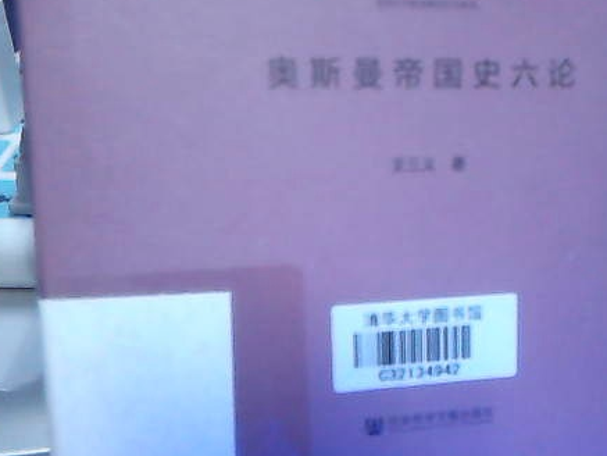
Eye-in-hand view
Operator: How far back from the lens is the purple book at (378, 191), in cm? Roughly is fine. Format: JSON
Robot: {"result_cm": 13}
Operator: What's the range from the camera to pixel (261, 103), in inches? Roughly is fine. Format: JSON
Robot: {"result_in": 5}
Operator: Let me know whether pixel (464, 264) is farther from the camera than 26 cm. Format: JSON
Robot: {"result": false}
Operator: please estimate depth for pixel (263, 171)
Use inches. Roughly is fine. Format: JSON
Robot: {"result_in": 5}
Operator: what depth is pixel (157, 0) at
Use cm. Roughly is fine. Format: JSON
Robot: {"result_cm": 12}
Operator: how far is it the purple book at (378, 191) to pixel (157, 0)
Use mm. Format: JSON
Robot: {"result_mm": 54}
